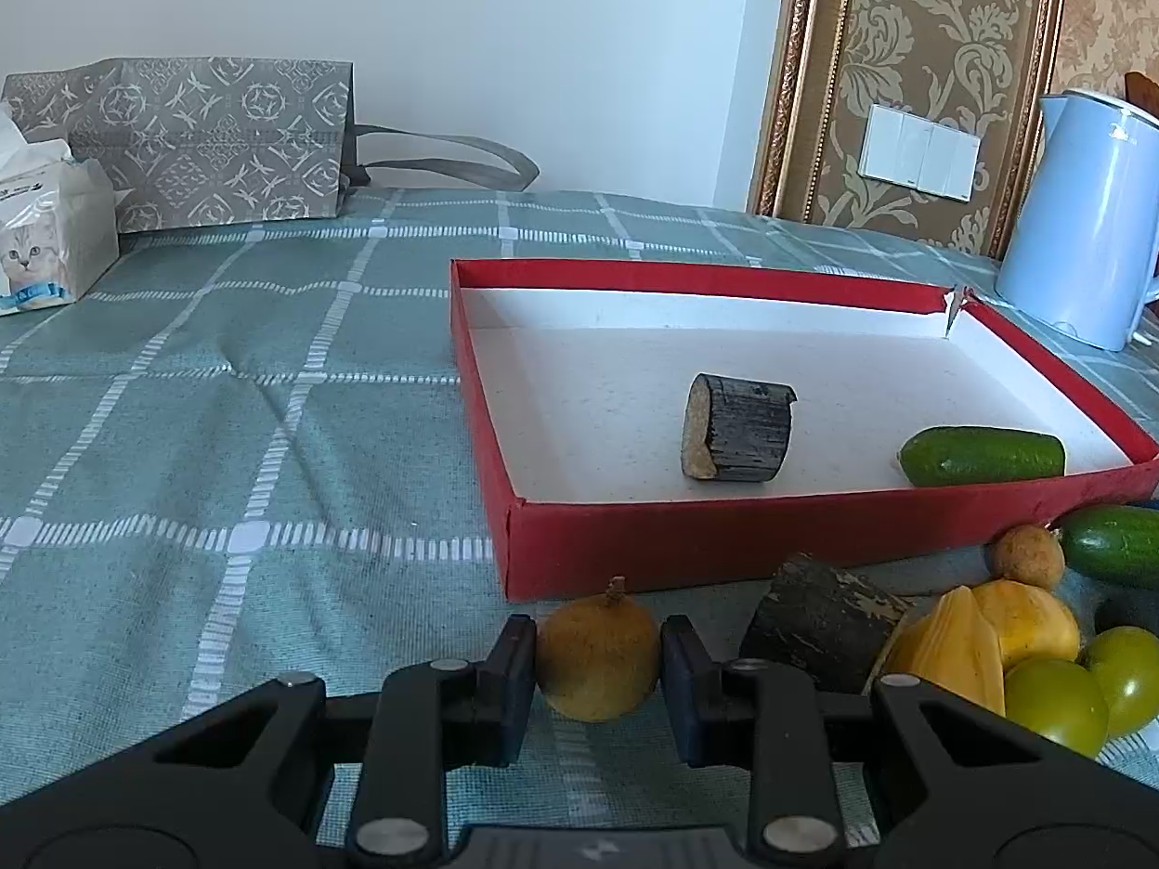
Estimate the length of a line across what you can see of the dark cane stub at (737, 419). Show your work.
Physical size ~ 3.5 cm
Endpoints: (728, 482), (744, 380)
Apparent size = sqrt((744 - 728)**2 + (482 - 380)**2) = 103 px
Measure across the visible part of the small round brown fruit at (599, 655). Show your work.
Physical size ~ 2.7 cm
Endpoints: (572, 601), (628, 713)
Apparent size = sqrt((628 - 572)**2 + (713 - 601)**2) = 125 px
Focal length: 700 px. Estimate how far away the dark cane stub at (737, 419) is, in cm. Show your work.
Depth = focal length * physical size / apparent size = 700 * 3.5 / 103 = 23.8 cm
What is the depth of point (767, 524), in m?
0.188
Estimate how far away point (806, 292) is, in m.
0.372
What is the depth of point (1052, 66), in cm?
66.2
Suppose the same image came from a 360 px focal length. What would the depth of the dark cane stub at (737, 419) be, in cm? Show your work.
Depth = focal length * physical size / apparent size = 360 * 3.5 / 103 = 12.2 cm
